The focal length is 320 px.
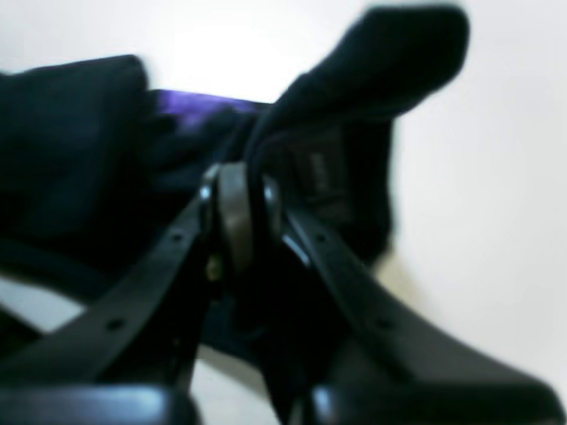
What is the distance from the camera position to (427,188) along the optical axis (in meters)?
0.235

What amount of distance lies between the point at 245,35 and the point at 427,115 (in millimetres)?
172

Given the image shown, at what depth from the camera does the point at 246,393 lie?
201 mm

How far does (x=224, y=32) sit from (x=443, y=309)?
11.25 inches

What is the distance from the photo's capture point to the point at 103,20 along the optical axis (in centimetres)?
31.4

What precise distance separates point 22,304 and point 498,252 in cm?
33.8

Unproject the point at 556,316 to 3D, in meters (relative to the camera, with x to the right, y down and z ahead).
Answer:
(0.159, 0.061, 0.204)

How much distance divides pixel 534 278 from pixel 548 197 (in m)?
0.056

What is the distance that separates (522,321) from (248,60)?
0.273m

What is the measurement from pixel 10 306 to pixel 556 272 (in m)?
0.377

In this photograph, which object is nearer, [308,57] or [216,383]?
[216,383]

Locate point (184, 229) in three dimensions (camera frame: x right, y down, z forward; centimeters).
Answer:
(-2.8, 0.5, 8.7)

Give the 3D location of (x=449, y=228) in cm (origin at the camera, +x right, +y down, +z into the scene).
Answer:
(10.8, 1.1, 22.5)

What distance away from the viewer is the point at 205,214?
93 mm

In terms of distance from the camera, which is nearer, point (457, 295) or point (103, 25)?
point (457, 295)

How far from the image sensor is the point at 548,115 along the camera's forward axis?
9.67 inches

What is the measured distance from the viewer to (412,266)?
0.219 meters

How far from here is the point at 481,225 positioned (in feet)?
0.735

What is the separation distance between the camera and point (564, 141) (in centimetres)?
23.9

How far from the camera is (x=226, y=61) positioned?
28.4 centimetres

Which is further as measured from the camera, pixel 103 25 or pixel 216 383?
pixel 103 25
